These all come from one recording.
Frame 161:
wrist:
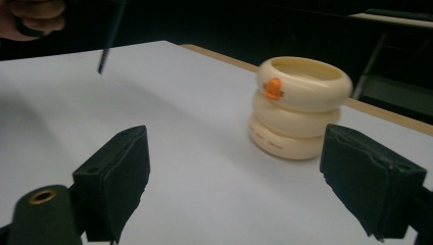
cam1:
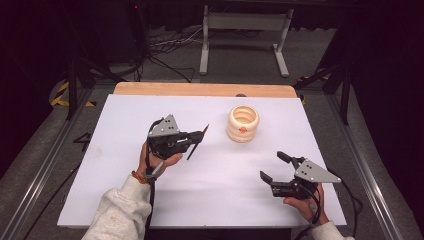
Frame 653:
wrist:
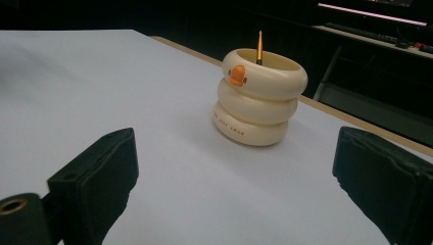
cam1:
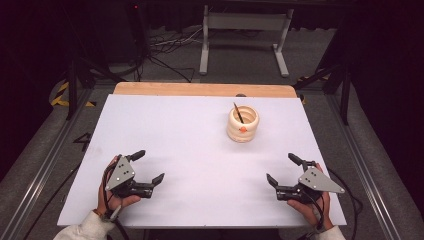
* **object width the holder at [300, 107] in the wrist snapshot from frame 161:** 0.095 m
